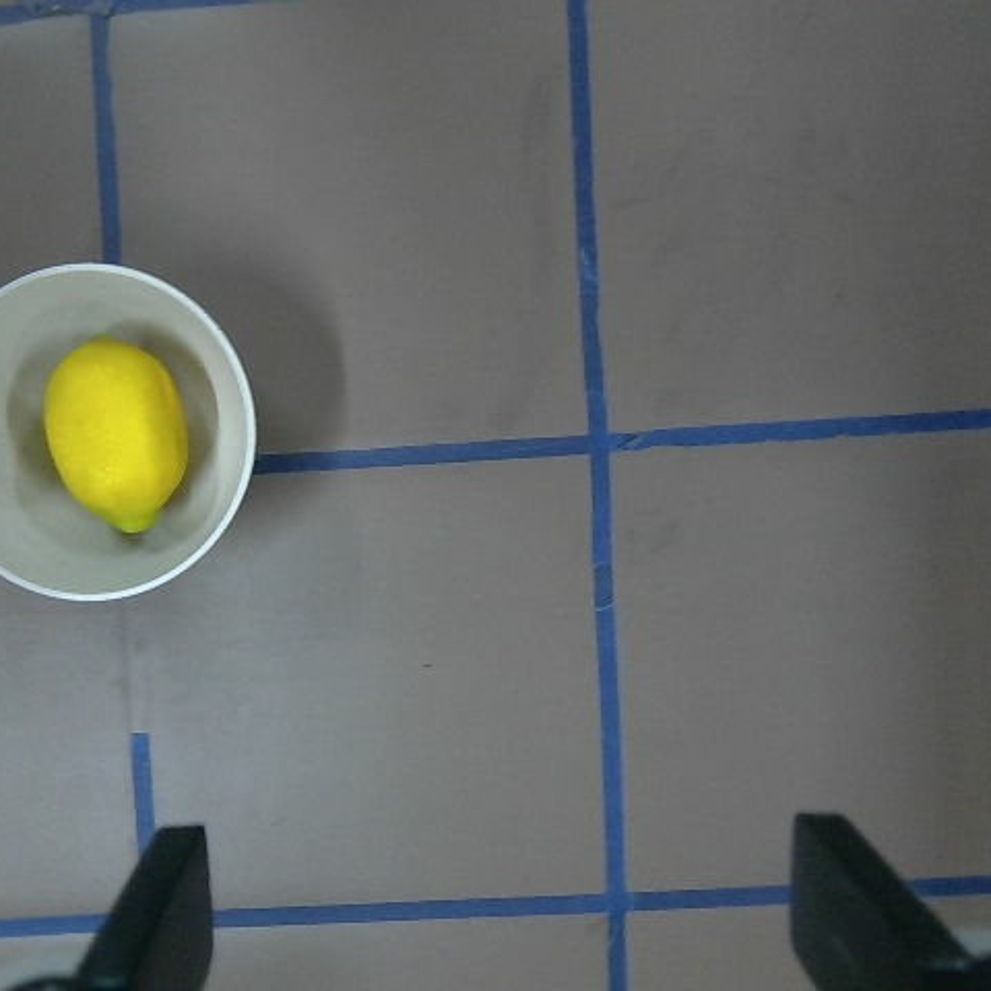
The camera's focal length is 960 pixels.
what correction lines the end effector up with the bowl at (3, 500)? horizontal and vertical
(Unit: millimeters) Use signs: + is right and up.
-220, 24
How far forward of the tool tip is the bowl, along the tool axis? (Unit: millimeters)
310
